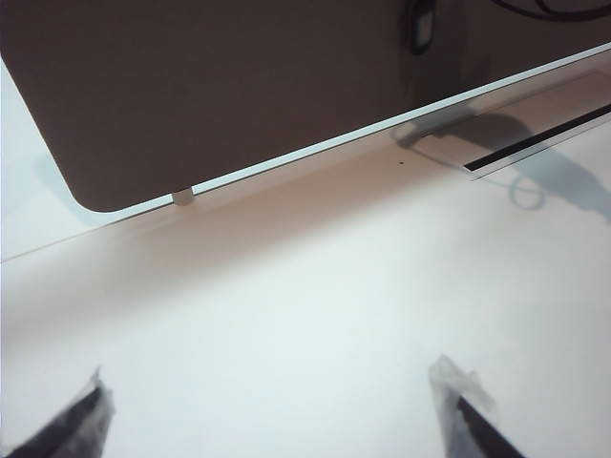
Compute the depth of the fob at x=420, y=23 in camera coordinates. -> 0.513 meters
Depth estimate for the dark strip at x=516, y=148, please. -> 0.566 meters
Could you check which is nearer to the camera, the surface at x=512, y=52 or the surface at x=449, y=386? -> The surface at x=449, y=386
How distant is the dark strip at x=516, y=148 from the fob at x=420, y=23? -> 0.201 meters
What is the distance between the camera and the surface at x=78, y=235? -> 0.467 meters
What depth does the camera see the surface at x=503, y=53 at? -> 0.629 meters
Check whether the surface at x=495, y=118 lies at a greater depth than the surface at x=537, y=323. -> Yes
